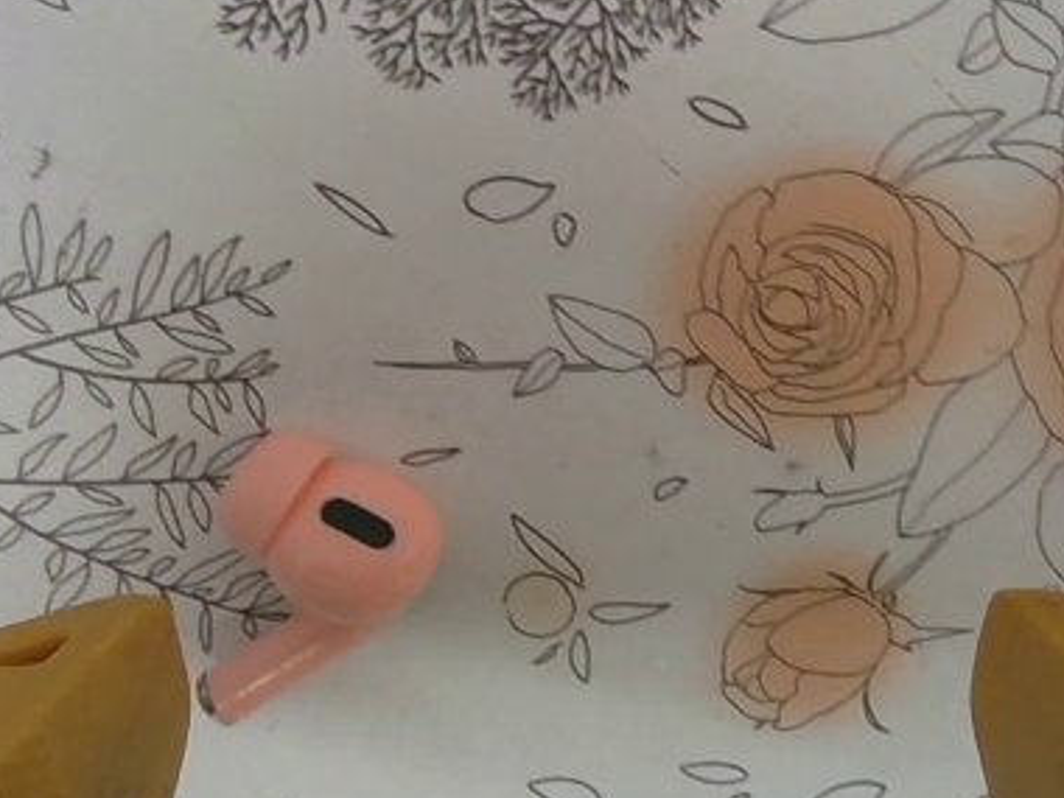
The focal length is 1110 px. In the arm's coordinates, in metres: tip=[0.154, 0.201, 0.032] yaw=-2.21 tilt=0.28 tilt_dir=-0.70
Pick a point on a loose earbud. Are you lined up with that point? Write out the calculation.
Loose earbud: at (326, 561)
Spot straight below the gripper: (576, 534)
Offset right in the image ≈ -0.024 m
Offset up in the image ≈ 0.004 m
Image right, in the arm's axes = (cos(yaw), sin(yaw)) = (cos(-2.21), sin(-2.21)) = (-0.597, -0.803)
Image up, in the arm's axes = (-sin(yaw), cos(yaw)) = (0.803, -0.597)
Move = offset right × image right + offset up × image up = -0.024 × (-0.597, -0.803) + 0.004 × (0.803, -0.597) = (0.018, 0.017) m
Target = tip + move = (0.154, 0.201) + (0.018, 0.017) = (0.172, 0.218) m
Length of the move = √(0.018² + 0.017²) = 0.025 m
Lined up (within 0.02 m)? 0.025 ≥ 0.02, so no
